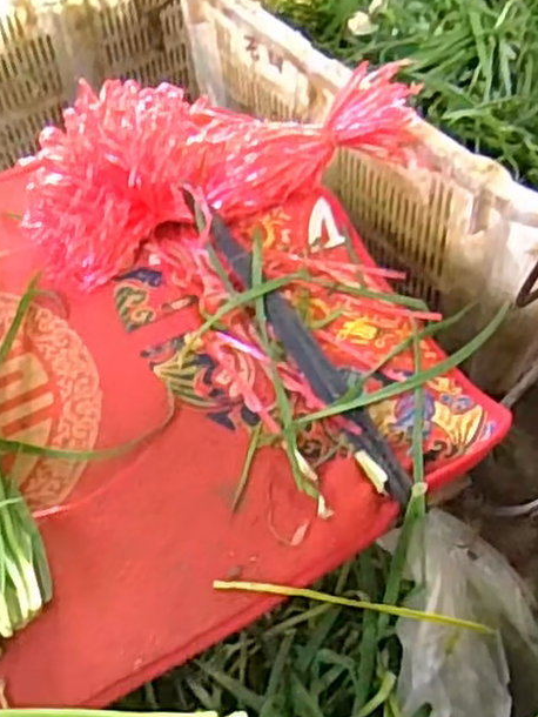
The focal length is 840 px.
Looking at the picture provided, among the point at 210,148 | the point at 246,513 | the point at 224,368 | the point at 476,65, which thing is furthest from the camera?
the point at 476,65

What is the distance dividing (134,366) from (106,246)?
0.338 ft

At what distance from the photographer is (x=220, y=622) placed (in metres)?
0.547

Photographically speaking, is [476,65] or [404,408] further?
[476,65]

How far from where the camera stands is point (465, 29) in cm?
106.0

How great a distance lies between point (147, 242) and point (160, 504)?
9.64 inches

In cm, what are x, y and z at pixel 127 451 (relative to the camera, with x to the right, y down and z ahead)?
(-10.7, 7.0, 62.6)

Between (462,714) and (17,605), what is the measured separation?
30.2 centimetres

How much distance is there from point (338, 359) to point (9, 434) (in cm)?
26.2

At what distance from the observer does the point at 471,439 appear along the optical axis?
62.5cm

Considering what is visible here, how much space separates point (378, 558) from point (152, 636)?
0.218m

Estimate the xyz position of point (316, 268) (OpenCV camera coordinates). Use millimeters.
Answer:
(41, -78, 732)

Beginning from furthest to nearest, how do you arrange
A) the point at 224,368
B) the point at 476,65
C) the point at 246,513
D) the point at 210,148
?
the point at 476,65
the point at 210,148
the point at 224,368
the point at 246,513

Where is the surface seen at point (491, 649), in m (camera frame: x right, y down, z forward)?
(0.163, 0.213, 0.606)

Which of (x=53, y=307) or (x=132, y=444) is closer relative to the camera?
(x=132, y=444)

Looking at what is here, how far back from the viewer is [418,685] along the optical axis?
21.36 inches

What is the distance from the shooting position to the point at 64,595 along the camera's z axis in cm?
56.1

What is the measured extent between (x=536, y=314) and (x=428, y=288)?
0.439ft

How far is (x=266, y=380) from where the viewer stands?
0.656 metres

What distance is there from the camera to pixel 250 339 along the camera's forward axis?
67.9 centimetres

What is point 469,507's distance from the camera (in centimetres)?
62.7

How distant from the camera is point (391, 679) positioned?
22.74 inches
